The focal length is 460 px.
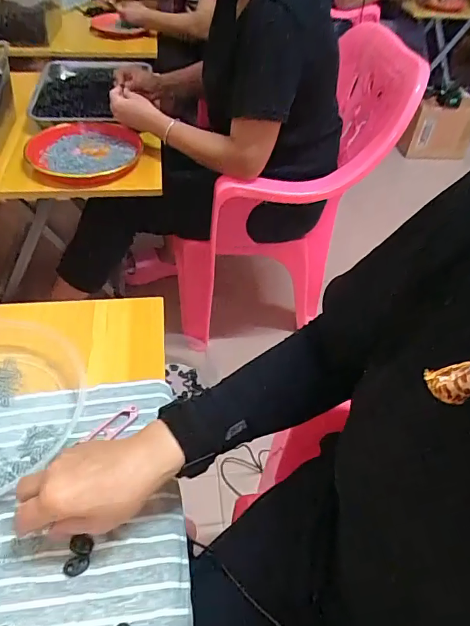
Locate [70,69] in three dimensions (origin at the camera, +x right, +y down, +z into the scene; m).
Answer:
(-0.448, -0.663, 1.240)

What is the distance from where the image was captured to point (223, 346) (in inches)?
49.05

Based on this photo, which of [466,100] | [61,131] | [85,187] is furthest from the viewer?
[466,100]

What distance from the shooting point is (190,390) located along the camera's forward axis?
3.801 ft

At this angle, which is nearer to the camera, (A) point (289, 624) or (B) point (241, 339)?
(A) point (289, 624)

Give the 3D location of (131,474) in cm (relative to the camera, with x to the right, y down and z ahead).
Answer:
(-8.6, 13.4, 37.8)

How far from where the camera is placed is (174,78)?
1000 millimetres

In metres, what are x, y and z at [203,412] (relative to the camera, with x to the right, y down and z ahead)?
(-0.031, 0.097, 0.443)

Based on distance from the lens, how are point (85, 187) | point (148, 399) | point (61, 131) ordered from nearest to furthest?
point (148, 399) < point (85, 187) < point (61, 131)

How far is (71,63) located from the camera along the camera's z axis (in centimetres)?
125.6

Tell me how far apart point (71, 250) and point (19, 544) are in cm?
74.5

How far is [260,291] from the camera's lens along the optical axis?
1.246m

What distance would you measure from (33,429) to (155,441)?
0.189 metres

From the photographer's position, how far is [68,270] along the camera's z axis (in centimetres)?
111.3

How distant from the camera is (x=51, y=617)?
0.384 meters

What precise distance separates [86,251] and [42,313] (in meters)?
0.440

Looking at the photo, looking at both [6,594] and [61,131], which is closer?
[6,594]

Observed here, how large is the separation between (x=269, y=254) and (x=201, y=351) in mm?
321

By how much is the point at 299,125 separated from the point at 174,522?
764 mm

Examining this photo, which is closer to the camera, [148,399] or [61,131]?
[148,399]

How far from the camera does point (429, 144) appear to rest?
2.047 meters

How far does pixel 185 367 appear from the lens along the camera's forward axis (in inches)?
47.64

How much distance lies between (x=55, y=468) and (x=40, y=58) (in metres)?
1.544
